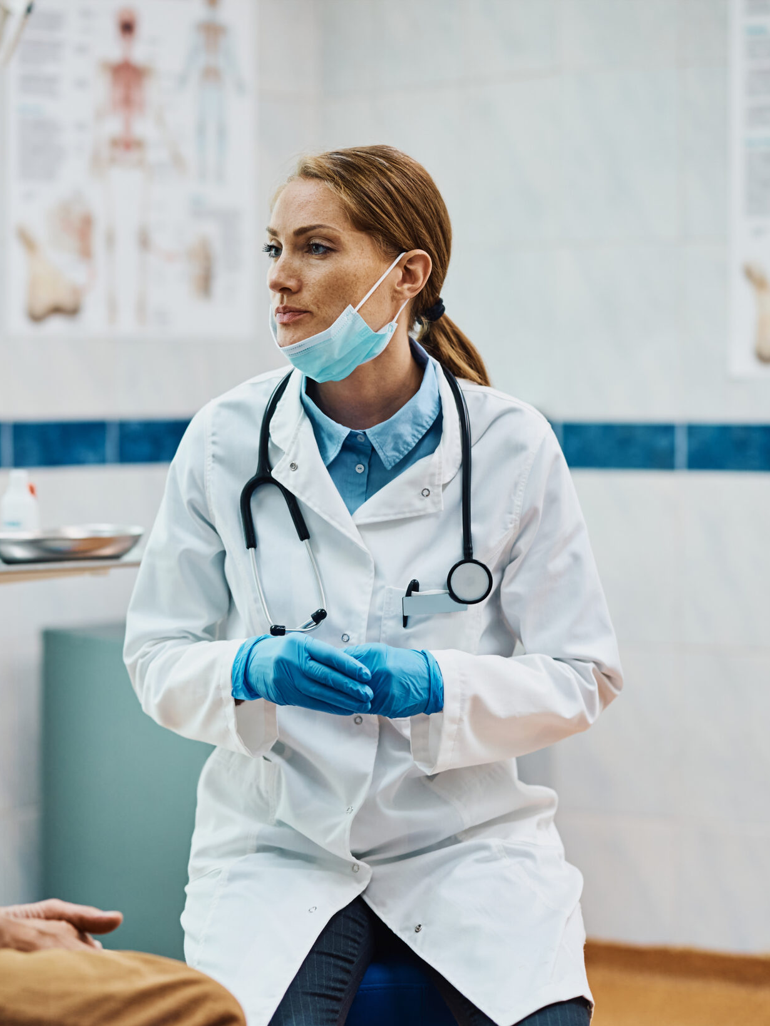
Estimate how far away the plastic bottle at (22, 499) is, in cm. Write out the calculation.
Edges: (20, 468), (20, 530)
Physical size: about 10.8 cm
Size in the image = 530 - 468 = 62 px
Focal length: about 1390 px
Depth = focal length * physical size / size in the image = 1390 * 10.8 / 62 = 242.1 cm
